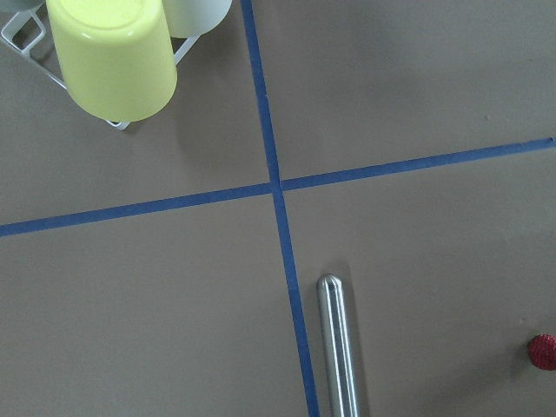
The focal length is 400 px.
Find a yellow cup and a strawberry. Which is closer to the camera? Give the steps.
Yellow cup: pixel (114, 57), depth: about 22.9 cm
Strawberry: pixel (544, 350), depth: about 35.1 cm
Comparison: 22.9 < 35.1
Closer to the camera: yellow cup
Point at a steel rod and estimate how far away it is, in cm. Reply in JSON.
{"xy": [338, 347], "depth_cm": 35.0}
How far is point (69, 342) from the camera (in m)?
0.348
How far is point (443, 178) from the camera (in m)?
0.371
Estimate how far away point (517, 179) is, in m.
0.375
